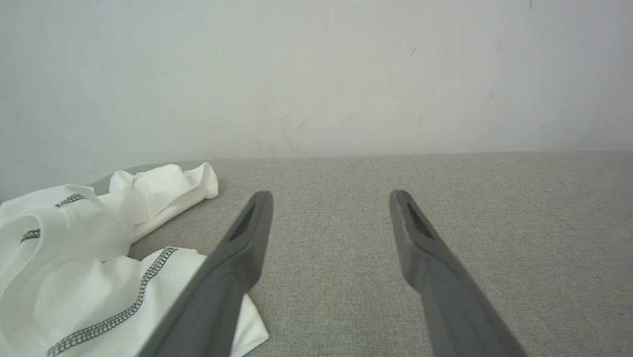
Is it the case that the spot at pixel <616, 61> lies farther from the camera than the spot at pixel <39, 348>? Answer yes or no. yes
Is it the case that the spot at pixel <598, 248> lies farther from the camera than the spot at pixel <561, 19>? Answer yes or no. no
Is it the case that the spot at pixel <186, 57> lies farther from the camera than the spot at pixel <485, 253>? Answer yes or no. yes
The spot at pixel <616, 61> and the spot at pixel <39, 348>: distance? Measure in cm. approx. 80.5 centimeters
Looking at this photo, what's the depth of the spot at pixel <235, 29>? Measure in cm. approx. 49.2 centimeters
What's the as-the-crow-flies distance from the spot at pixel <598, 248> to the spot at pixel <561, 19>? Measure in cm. approx. 40.0 centimeters
